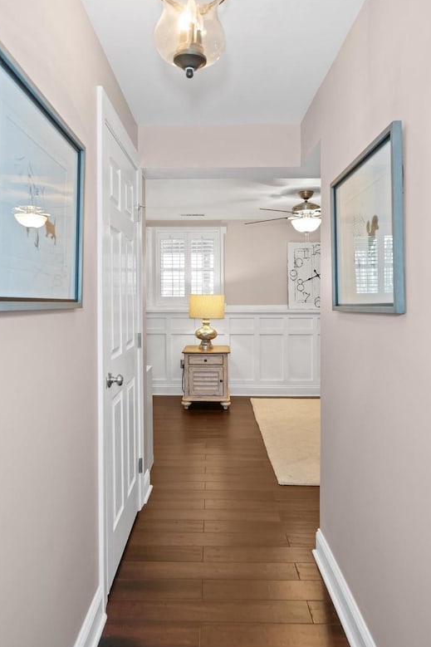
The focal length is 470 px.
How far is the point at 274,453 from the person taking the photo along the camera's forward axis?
401cm

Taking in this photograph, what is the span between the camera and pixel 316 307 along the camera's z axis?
631 centimetres

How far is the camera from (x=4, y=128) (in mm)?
994

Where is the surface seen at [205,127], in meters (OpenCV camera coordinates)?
(-0.06, -1.23, 2.92)

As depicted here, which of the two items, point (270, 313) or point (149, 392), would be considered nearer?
point (149, 392)

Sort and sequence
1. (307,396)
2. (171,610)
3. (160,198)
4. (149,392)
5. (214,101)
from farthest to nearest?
1. (307,396)
2. (160,198)
3. (149,392)
4. (214,101)
5. (171,610)

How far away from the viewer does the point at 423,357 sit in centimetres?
127

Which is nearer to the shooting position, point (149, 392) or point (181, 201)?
point (149, 392)

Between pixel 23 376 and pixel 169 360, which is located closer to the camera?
pixel 23 376

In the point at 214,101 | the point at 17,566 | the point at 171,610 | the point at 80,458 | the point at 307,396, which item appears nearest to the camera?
the point at 17,566

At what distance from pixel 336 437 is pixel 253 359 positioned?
13.4 feet

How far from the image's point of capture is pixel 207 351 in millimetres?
5555

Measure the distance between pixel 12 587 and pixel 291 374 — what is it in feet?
17.5

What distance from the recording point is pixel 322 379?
96.0 inches

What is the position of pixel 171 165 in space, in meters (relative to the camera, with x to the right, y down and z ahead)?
(-0.28, -1.00, 2.94)

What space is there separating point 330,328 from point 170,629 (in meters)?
1.47

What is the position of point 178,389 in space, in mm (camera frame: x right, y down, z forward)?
(-494, 880, 6329)

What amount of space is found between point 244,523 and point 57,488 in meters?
1.63

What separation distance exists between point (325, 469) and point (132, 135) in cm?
214

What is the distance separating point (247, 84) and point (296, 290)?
419 cm

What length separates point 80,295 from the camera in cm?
161

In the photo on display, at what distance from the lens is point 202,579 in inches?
88.6

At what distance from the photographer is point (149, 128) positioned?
2.93 metres
